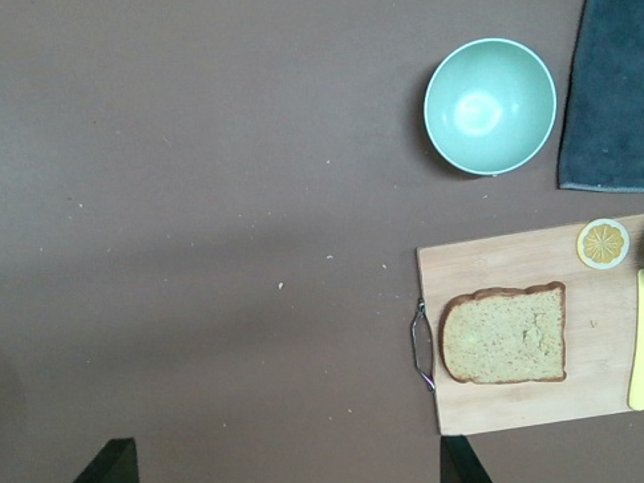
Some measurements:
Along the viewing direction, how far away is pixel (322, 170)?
Pixel (322, 170) sits about 578 mm away.
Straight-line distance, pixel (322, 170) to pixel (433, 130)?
That's roughly 128 mm.
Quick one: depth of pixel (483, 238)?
578 mm from the camera.
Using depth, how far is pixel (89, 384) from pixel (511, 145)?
About 562 mm apart.
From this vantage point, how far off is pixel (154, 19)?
555 mm.
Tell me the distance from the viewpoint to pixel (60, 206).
I'd say 587 mm.
